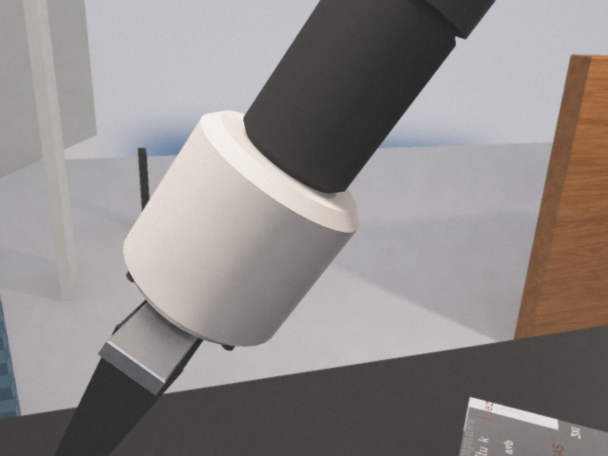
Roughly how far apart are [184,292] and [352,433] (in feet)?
1.374

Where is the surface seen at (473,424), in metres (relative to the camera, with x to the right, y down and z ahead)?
(0.134, 0.155, 0.447)

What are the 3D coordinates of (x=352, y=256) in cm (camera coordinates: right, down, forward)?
(24.0, 14.2, 278.0)

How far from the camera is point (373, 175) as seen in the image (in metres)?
4.174

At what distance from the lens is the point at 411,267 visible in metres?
2.693

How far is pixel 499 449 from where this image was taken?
0.422 metres

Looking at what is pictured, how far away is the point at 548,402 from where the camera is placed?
0.597 meters

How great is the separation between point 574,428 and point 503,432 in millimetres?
59

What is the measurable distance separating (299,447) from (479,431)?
0.550 ft

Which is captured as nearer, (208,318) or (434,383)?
(208,318)

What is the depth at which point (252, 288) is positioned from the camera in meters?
0.171

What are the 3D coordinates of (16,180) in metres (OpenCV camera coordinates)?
(-1.888, -0.315, 3.727)

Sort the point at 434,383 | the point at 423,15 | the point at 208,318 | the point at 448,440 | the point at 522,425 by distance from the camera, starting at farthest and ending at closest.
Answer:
1. the point at 434,383
2. the point at 448,440
3. the point at 522,425
4. the point at 208,318
5. the point at 423,15

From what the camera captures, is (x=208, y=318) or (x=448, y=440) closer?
(x=208, y=318)

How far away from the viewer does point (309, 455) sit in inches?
20.18

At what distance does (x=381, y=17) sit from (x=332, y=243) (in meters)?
0.066

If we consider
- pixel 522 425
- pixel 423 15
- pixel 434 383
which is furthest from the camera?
pixel 434 383

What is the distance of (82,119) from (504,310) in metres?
3.836

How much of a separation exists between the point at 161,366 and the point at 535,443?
36.7 cm

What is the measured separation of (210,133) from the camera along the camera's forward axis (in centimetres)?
16.8

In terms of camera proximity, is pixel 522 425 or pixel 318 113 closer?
pixel 318 113

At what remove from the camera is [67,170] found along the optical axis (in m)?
3.979

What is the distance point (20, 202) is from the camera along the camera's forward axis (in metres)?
3.320
